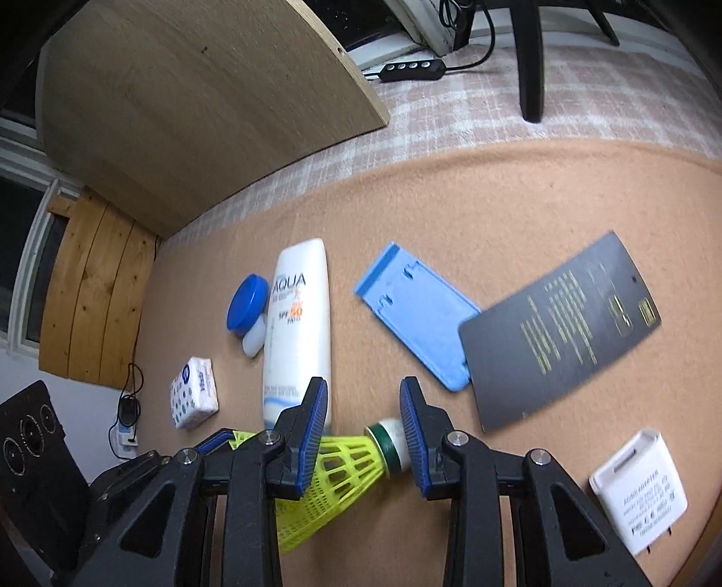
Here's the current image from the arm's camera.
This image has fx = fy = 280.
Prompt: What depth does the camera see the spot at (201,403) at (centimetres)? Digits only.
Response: 20.3

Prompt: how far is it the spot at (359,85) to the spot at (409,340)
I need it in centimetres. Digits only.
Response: 18.0

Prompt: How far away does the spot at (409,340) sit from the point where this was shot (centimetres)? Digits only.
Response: 13.1

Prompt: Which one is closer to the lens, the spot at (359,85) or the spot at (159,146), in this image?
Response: spot at (359,85)

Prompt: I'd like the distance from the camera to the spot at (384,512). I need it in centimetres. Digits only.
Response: 11.9

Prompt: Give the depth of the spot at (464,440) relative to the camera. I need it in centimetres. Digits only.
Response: 7.2

